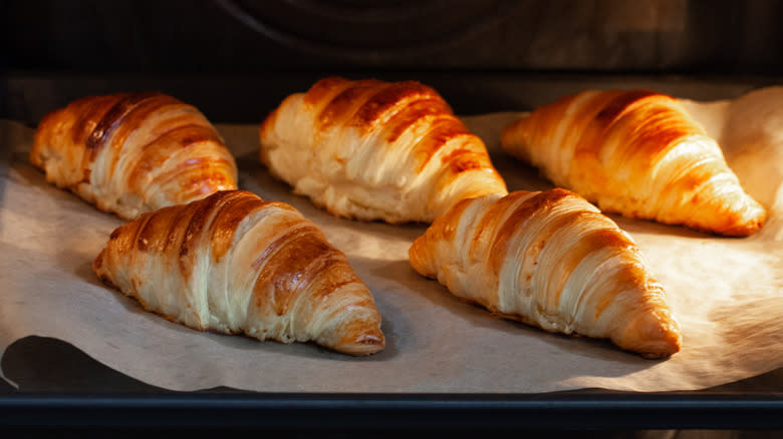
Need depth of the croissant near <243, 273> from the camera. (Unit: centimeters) 50.4
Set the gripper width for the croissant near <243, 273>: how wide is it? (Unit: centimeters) 6.0
